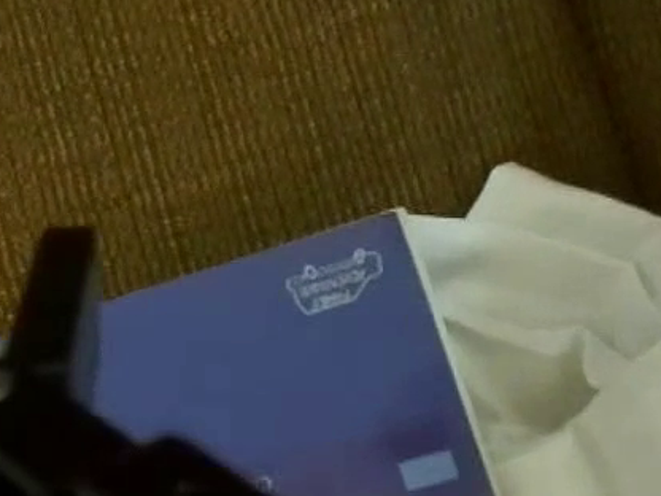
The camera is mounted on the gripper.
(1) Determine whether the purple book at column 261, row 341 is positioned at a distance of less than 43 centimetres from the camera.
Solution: Yes
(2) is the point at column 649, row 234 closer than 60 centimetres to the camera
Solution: Yes
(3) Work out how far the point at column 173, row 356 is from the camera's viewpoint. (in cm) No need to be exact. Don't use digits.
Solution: Thirty-two centimetres
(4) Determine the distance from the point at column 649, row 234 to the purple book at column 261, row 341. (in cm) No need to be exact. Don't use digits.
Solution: Eleven centimetres
